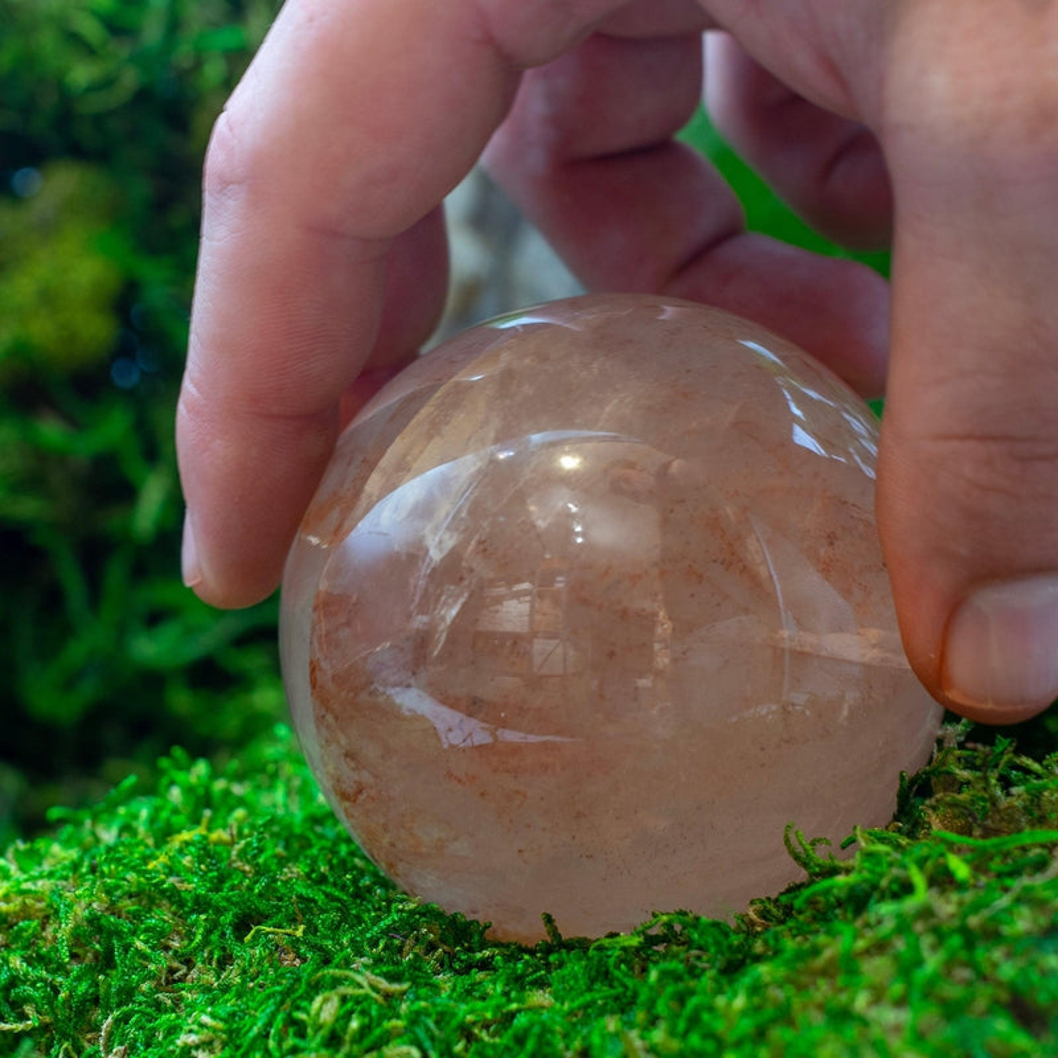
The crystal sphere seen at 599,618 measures 0.069 m across.
